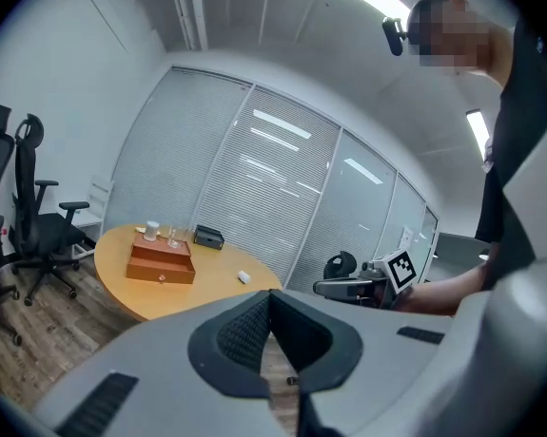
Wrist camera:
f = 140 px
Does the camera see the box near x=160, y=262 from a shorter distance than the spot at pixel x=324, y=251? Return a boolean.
True
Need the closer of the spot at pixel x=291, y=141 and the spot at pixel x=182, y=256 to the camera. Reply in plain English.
The spot at pixel x=182, y=256, I think.
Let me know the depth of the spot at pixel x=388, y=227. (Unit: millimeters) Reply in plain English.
Around 1721 millimetres.
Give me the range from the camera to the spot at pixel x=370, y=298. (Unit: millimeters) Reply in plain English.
It's roughly 222 millimetres from the lens.
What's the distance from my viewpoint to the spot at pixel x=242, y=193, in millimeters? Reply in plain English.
1303 millimetres from the camera.
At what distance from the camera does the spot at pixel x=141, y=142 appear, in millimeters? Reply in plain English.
Its depth is about 1037 millimetres.
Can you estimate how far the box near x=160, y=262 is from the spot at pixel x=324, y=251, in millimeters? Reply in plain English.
approx 1479 millimetres
